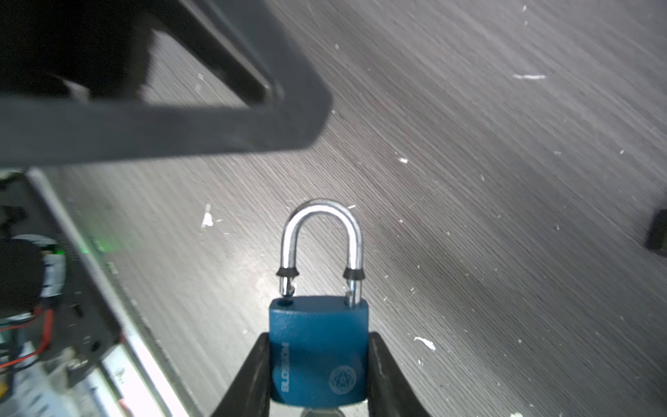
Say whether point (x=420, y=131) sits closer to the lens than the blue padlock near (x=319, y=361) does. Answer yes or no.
no

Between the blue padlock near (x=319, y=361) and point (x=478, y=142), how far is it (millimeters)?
Somewhere around 195 millimeters.

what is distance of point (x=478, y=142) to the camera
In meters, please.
That's 0.188 meters.

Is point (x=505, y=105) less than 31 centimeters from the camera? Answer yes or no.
yes

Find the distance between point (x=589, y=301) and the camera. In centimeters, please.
Point (x=589, y=301) sits about 16.7 centimeters away.

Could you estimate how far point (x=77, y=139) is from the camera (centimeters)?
About 4.0 centimeters.

